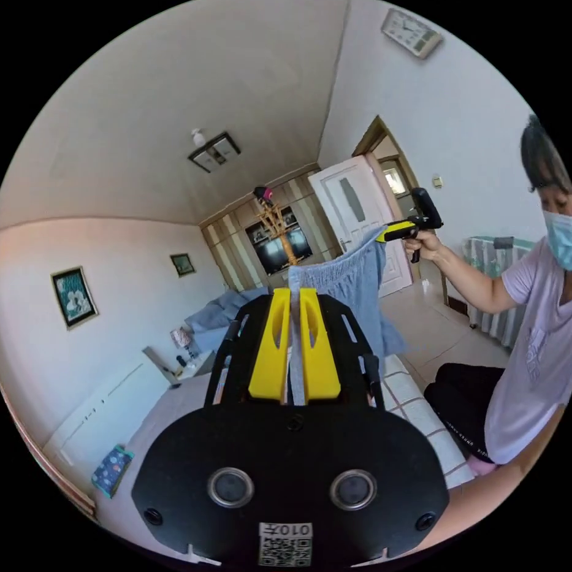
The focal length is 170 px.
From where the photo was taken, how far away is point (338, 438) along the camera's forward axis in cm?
3.9

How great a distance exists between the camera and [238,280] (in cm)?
482.4

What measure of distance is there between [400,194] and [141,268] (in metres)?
5.69

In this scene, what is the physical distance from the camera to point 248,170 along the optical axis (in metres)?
3.11

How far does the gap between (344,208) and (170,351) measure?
3566 millimetres

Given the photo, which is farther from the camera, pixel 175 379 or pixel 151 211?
pixel 151 211

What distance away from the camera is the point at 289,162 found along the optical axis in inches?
135.84

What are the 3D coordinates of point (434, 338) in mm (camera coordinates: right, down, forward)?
(1672, 578, 1447)

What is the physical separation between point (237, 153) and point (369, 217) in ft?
7.83

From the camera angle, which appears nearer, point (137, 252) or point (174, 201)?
point (137, 252)

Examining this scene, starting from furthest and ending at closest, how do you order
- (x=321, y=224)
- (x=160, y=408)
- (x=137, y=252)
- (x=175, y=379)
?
1. (x=321, y=224)
2. (x=137, y=252)
3. (x=175, y=379)
4. (x=160, y=408)

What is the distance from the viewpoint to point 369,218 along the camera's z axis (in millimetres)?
2500

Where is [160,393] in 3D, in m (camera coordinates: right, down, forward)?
(-1.682, 1.411, 1.648)

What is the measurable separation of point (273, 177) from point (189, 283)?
326.4cm

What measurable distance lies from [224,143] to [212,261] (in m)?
3.16

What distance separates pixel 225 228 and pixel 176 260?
178.5 centimetres

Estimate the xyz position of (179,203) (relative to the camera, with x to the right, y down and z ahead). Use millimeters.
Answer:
(-2182, -1707, 2933)

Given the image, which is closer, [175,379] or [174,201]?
[175,379]

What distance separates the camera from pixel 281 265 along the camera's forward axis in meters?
4.72

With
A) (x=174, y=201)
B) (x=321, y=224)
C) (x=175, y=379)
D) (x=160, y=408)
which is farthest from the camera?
(x=321, y=224)

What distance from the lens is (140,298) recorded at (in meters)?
2.06

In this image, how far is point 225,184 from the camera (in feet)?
10.61

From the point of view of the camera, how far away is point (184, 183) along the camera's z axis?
2.40 metres
